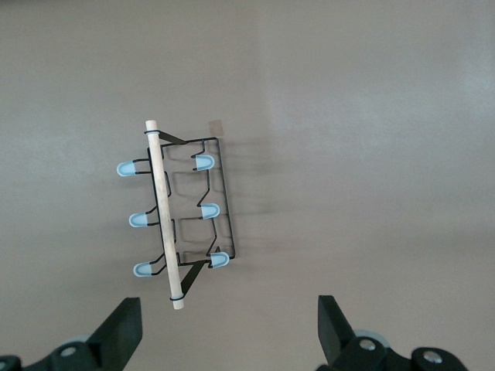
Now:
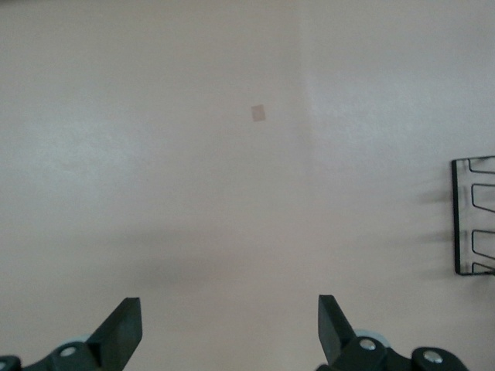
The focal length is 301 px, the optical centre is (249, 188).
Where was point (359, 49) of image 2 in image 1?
[320, 60]
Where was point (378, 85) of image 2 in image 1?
[340, 98]
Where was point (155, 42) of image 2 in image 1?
[107, 54]
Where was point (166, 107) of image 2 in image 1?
[120, 123]
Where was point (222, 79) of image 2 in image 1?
[177, 93]
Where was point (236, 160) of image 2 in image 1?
[193, 177]
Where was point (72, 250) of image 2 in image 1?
[24, 273]
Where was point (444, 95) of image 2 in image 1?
[408, 108]
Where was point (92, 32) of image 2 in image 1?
[40, 44]
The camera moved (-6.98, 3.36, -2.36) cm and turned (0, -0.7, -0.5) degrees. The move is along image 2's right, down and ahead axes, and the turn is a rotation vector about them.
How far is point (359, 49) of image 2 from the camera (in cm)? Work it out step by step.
Match in image 1: (320, 60)
Lens distortion: small
With the camera's turn undone = (320, 60) rotated by (0, 0.7, 0.5) degrees = (325, 60)
Disparity in x = 325 - 359 = -34 px
Pixels from centre = 325 - 249 = 76 px
Depth = (focal length * move right - pixels from centre * move ahead) / disparity = (301 * (-6.98) - 76 * (-2.36)) / (-34) = (-2100.98 - (-179.36)) / (-34) = -1921.62 / (-34) = 56.5 cm
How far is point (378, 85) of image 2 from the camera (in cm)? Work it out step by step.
Match in image 1: (340, 98)
Lens distortion: small
With the camera's turn undone = (340, 98) rotated by (0, 0.7, 0.5) degrees = (345, 98)
Disparity in x = 345 - 378 = -33 px
Pixels from centre = 345 - 249 = 96 px
Depth = (focal length * move right - pixels from centre * move ahead) / disparity = (301 * (-6.98) - 96 * (-2.36)) / (-33) = (-2100.98 - (-226.56)) / (-33) = -1874.42 / (-33) = 56.8 cm
